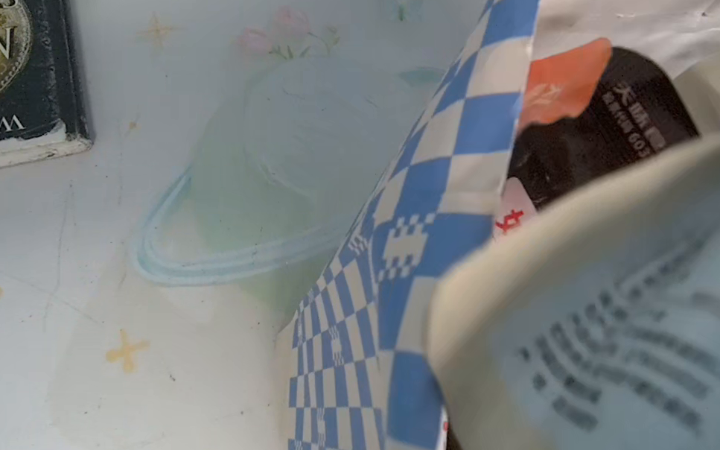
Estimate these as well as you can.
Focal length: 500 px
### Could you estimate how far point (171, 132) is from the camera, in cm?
That's 35.4 cm.

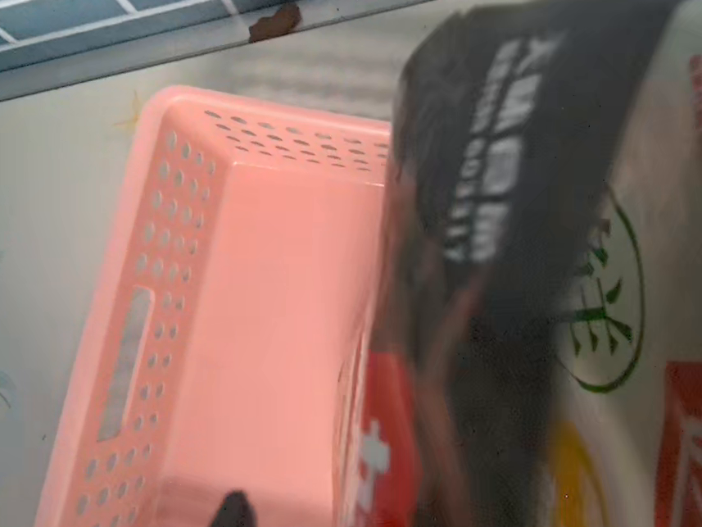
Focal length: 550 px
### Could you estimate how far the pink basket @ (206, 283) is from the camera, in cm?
That's 33.1 cm.

